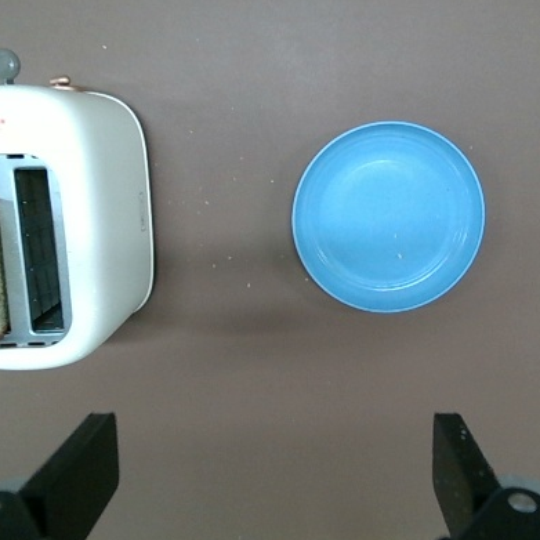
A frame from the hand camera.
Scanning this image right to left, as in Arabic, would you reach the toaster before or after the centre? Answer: after
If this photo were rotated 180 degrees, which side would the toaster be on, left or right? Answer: right
